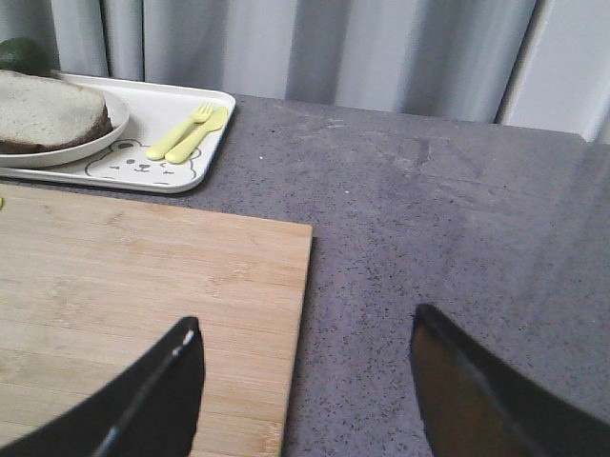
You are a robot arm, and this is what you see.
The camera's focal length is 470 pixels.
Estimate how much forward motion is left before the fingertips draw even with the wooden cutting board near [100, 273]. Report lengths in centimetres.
22

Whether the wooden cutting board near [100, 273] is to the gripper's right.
no

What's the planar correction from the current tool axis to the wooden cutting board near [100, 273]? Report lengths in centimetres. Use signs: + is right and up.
-16, -10

